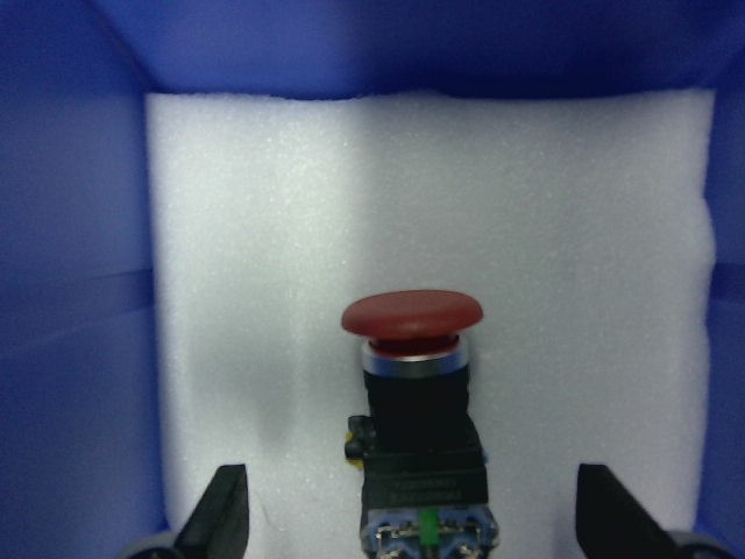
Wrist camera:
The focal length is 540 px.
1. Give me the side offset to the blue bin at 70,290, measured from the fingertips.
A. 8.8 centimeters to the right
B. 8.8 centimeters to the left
B
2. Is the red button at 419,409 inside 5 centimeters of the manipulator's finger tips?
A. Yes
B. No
A
